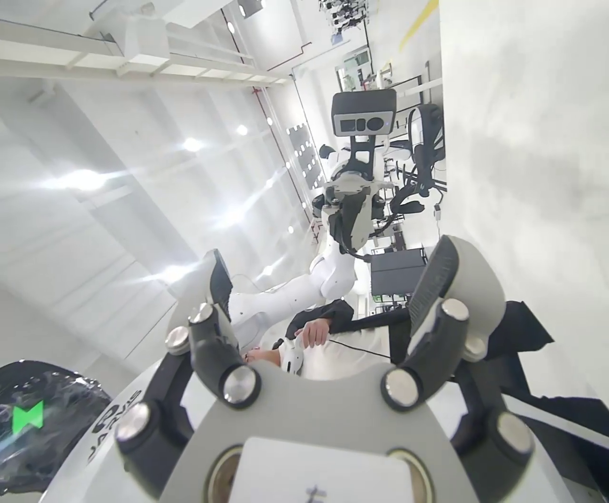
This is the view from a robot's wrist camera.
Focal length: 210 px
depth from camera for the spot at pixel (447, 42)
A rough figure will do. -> Its depth is about 13 in.
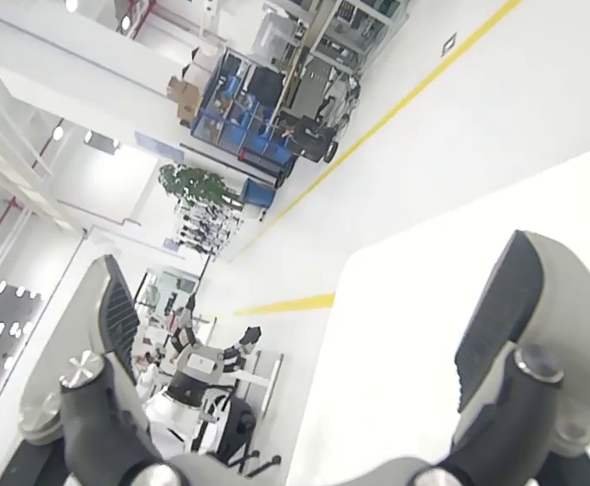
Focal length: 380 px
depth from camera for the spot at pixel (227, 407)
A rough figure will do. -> Its depth is about 116 in.
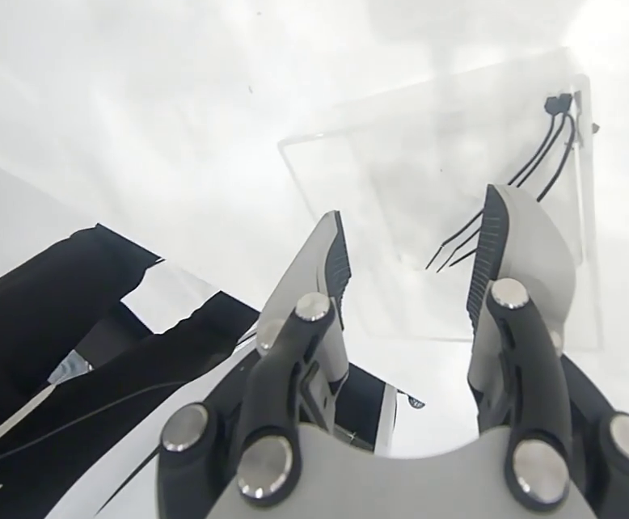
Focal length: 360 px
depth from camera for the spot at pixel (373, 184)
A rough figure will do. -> Its depth is about 6 in.
